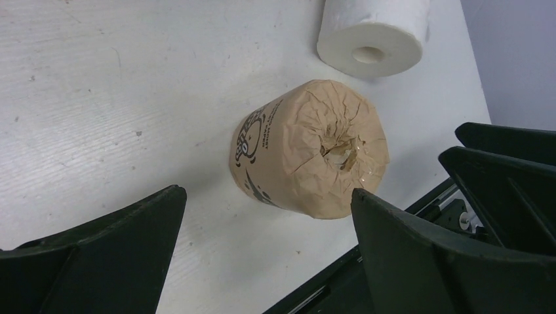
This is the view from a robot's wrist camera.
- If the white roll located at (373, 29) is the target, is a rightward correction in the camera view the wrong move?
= no
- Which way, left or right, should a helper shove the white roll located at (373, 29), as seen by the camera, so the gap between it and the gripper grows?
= right
